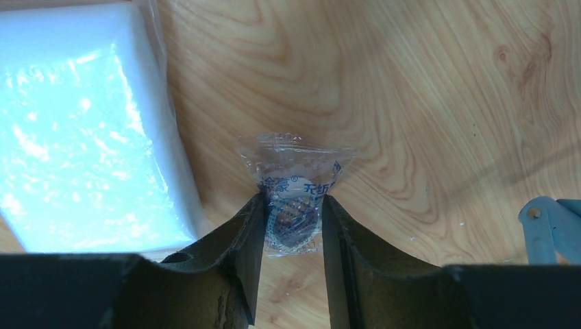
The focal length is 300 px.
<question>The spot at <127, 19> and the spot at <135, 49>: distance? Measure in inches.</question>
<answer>Around 0.3 in.</answer>
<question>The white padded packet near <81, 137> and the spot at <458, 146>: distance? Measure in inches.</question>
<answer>Around 6.6 in.</answer>
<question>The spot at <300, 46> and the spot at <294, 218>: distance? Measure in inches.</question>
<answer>Around 3.1 in.</answer>
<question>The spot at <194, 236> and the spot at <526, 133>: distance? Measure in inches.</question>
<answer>Around 7.1 in.</answer>
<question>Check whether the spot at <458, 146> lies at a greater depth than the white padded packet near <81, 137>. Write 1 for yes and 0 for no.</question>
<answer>1</answer>
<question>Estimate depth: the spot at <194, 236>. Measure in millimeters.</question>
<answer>Around 135 mm.</answer>
